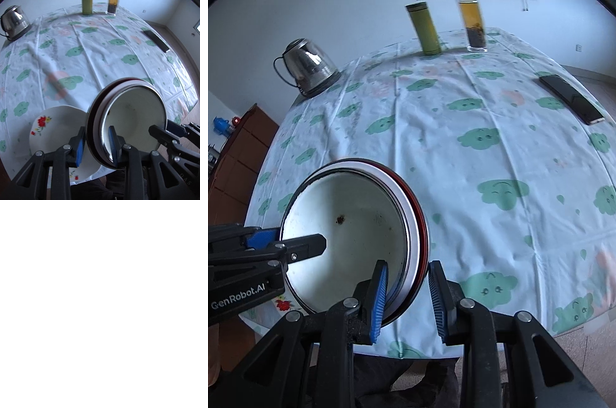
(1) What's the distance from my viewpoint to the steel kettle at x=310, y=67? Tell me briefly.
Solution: I'd say 49.8 cm.
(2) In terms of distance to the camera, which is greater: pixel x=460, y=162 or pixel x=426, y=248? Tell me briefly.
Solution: Pixel x=460, y=162 sits farther back.
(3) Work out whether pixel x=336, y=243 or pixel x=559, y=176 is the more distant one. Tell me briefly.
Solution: Pixel x=559, y=176, I'd say.
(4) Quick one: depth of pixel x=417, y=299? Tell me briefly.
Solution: The depth is 20.7 cm.
